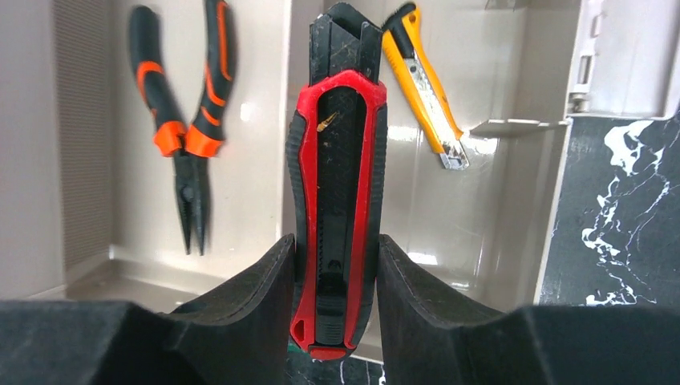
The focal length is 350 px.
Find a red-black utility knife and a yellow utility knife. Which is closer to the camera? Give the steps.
Red-black utility knife: at (336, 143), depth: about 11.3 cm
Yellow utility knife: at (402, 44), depth: about 28.7 cm
Depths: 11.3 < 28.7
Closer: red-black utility knife
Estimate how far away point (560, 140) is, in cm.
18.8
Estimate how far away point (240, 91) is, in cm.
21.7
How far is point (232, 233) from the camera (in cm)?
23.2
